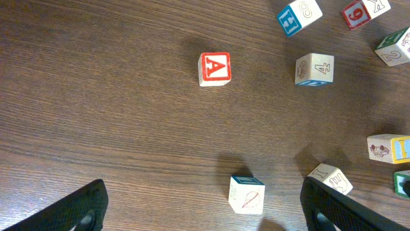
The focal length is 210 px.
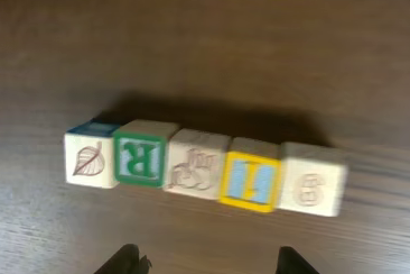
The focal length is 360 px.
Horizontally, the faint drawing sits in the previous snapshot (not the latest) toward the right.
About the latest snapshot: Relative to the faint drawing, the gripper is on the right.
